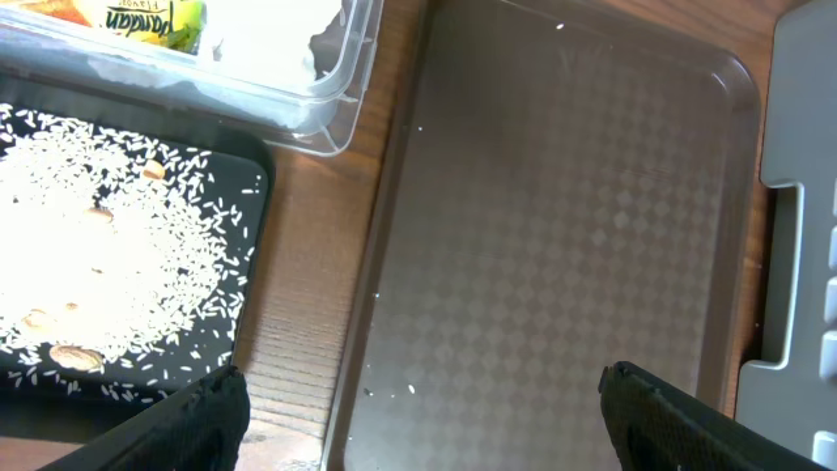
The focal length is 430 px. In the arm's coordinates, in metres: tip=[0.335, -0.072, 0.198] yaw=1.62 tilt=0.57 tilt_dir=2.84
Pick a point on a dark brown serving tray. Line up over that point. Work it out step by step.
Dark brown serving tray: at (556, 246)
Where the gripper would land: (354, 306)
Offset right in the picture ≈ 0.152 m
Offset up in the picture ≈ 0.045 m
Picture right, in the arm's axes = (cos(yaw), sin(yaw)) = (cos(1.62), sin(1.62)) = (-0.049, 0.999)
Picture up, in the arm's axes = (-sin(yaw), cos(yaw)) = (-0.999, -0.049)
Move = offset right × picture right + offset up × picture up = 0.152 × (-0.049, 0.999) + 0.045 × (-0.999, -0.049) = (-0.052, 0.150) m
New position = tip + move = (0.335, -0.072) + (-0.052, 0.150) = (0.283, 0.078) m
Distance to move = √((-0.052)² + 0.150²) = 0.159 m
Lined up already (within 0.02 m)? 0.159 ≥ 0.02, so no
